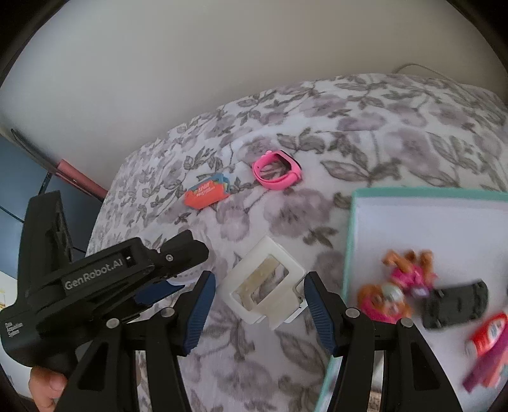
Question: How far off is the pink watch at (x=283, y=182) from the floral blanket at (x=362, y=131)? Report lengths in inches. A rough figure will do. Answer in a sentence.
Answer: Going straight from the floral blanket at (x=362, y=131) to the pink watch at (x=283, y=182) covers 5 inches.

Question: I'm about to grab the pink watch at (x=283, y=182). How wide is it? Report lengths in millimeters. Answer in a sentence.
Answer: To fit around the pink watch at (x=283, y=182), the fingers should spread 49 millimeters.

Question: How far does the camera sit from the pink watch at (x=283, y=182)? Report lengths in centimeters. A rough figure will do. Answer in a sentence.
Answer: The pink watch at (x=283, y=182) lies at roughly 22 centimeters from the camera.

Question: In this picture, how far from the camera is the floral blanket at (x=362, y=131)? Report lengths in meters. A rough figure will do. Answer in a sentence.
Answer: In this image, the depth of the floral blanket at (x=362, y=131) is roughly 0.20 meters.

